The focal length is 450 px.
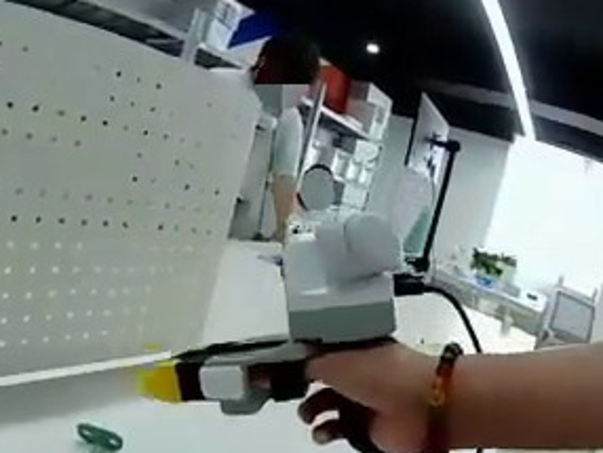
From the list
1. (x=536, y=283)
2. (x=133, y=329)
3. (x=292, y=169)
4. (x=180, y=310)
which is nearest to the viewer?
(x=133, y=329)

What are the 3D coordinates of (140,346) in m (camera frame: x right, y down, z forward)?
(-0.200, 0.147, 0.513)

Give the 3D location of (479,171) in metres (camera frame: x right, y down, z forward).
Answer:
(2.383, -0.791, 5.609)

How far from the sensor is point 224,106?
0.528 metres

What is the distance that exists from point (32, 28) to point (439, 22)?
13.925 ft

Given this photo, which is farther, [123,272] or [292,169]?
[292,169]

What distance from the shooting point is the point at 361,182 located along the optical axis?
16.641ft

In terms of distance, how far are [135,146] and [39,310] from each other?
0.198 m

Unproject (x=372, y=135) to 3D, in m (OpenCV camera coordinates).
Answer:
(0.817, -1.042, 4.991)

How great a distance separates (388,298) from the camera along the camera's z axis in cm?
25.1

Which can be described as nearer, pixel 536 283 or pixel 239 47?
pixel 239 47

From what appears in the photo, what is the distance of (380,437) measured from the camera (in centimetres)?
24.3

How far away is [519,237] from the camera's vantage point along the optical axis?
5225 mm

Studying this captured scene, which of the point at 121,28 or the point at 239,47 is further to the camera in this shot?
the point at 239,47

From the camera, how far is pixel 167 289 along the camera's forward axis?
52.9 centimetres

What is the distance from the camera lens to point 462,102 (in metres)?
5.509

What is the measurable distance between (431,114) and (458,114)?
13.047 feet

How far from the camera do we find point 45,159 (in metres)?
0.359

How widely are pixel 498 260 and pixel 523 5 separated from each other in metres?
2.245

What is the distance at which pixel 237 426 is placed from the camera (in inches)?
17.35

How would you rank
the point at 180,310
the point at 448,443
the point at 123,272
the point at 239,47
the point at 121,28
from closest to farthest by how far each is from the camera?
the point at 448,443 < the point at 123,272 < the point at 180,310 < the point at 121,28 < the point at 239,47

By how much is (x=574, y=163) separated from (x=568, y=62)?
188.1cm

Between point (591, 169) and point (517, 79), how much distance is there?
222.0 cm
